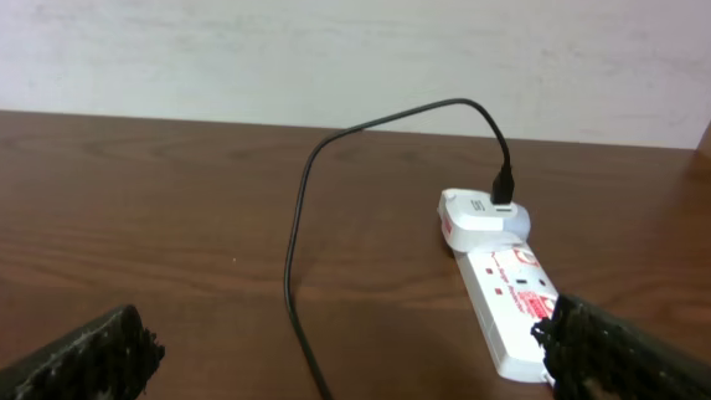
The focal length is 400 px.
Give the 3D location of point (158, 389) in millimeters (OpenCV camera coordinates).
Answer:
(-121, 116, 242)

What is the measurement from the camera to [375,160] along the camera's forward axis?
517mm

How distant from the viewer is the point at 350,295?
322mm

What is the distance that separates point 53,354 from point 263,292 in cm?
25.4

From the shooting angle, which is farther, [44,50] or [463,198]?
[44,50]

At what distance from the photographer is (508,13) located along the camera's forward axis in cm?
54.3

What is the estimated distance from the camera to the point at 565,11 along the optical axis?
1.782 feet

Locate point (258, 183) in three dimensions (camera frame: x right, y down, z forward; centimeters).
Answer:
(-11.0, -1.9, 45.5)

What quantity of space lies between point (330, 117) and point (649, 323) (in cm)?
45.4

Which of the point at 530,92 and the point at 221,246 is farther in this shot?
the point at 530,92

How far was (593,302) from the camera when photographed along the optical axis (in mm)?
338

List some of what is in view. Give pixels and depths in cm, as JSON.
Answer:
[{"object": "pale wall", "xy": [317, 32], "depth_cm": 54.7}]

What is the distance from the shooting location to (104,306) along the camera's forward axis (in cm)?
29.2

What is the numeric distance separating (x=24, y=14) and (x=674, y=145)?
3.213 ft

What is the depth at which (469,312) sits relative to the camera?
31.6 cm

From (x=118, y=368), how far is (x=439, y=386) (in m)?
0.22

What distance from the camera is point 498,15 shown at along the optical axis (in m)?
0.54

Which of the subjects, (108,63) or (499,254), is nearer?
(499,254)
